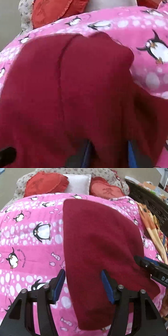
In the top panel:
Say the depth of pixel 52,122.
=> 0.129 metres
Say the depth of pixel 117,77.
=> 0.121 metres
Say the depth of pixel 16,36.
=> 0.990 metres
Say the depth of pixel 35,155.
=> 0.130 metres
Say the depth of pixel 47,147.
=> 0.127 metres
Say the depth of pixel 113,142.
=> 0.103 metres
